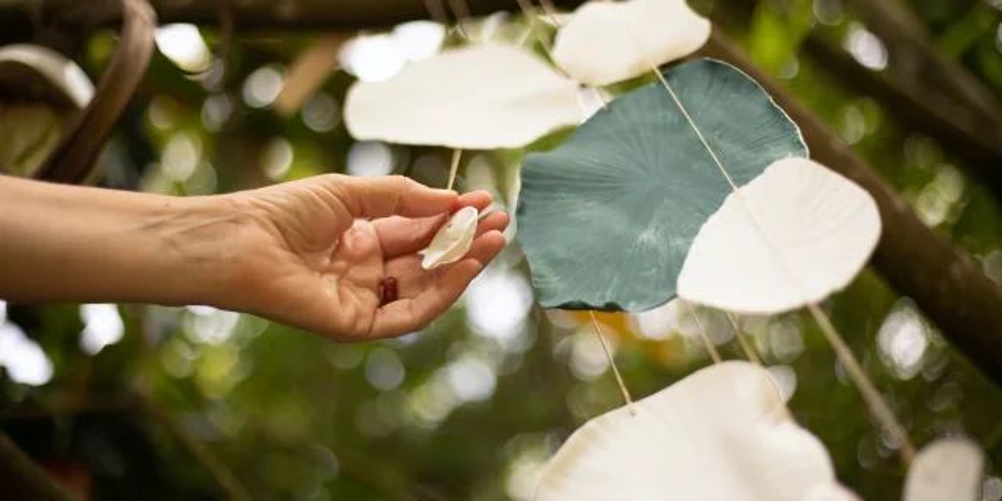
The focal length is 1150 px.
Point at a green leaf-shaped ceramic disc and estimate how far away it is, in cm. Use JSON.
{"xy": [644, 185], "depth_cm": 61.8}
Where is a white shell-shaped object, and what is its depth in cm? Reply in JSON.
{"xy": [464, 102], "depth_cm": 68.6}
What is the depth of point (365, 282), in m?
0.708
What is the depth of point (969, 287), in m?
0.755
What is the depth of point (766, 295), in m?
0.533
